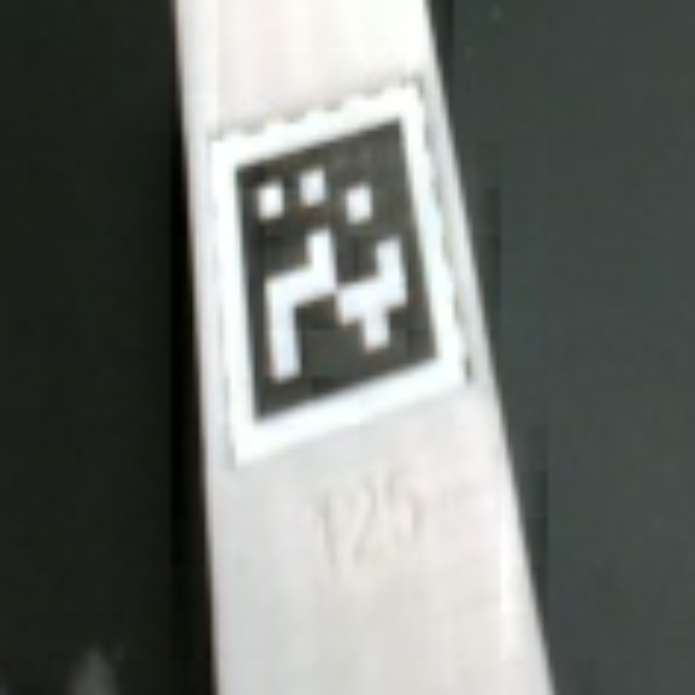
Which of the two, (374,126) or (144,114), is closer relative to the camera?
(374,126)

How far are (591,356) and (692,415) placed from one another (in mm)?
15

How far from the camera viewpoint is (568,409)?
131 mm

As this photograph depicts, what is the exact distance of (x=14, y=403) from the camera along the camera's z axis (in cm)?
13.8

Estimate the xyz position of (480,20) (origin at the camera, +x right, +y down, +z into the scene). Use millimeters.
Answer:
(22, -31, 156)

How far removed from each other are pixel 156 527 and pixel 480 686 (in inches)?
2.27

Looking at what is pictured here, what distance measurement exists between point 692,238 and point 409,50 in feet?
0.176

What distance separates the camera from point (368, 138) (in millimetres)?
110

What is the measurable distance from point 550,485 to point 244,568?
0.051 meters

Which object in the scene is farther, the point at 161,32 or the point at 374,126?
the point at 161,32

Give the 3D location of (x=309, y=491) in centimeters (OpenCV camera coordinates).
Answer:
(-0.4, 0.8, 9.5)

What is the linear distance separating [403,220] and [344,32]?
0.018 meters

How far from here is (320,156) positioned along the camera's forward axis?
0.109 metres

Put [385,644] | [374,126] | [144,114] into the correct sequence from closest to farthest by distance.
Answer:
[385,644]
[374,126]
[144,114]

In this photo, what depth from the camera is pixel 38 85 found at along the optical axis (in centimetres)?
15.7

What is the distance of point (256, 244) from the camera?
106 mm

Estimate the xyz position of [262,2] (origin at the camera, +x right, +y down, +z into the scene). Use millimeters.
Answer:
(-11, -24, 117)

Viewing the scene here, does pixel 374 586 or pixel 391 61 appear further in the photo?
pixel 391 61

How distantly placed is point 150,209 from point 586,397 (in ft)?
0.223

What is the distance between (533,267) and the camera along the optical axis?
0.139 metres

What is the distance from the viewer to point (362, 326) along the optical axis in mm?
101

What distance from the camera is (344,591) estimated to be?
0.299ft

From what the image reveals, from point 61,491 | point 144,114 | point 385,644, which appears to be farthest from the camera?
point 144,114
